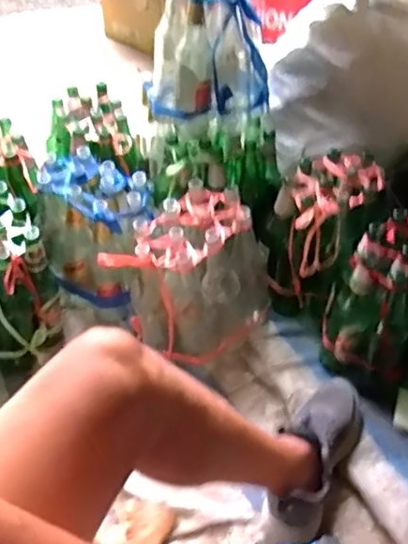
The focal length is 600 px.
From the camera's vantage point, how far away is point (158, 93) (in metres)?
1.258

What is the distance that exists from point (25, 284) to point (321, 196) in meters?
0.536

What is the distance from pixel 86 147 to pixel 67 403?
756 millimetres

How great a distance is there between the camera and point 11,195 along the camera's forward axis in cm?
104.1

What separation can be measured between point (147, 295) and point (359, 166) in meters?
0.487

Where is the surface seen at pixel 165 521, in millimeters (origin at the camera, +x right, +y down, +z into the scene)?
(-58, 373, 884)

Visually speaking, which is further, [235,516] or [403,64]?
[403,64]

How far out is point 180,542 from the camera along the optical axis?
0.871 metres

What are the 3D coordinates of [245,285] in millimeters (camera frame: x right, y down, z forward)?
(72, 24, 1044)

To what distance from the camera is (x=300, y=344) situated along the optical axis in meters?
1.139

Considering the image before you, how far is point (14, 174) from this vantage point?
3.879 feet

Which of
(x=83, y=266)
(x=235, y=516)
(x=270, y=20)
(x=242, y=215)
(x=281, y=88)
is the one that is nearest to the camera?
(x=235, y=516)

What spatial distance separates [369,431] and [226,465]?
1.160ft

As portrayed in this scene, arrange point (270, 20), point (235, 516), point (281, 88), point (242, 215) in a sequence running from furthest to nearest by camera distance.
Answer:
point (270, 20), point (281, 88), point (242, 215), point (235, 516)

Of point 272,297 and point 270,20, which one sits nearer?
point 272,297

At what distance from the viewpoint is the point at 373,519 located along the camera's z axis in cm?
92.3

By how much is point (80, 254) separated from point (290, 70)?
57.4 cm

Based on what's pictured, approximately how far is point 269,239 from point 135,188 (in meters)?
0.274

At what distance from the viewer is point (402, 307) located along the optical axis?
92.7 centimetres

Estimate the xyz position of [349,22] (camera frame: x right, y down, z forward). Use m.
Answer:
(0.275, -0.472, 1.143)

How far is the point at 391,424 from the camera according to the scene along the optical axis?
1018 millimetres

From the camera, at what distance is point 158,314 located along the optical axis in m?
1.009

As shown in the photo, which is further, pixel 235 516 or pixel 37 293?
pixel 37 293
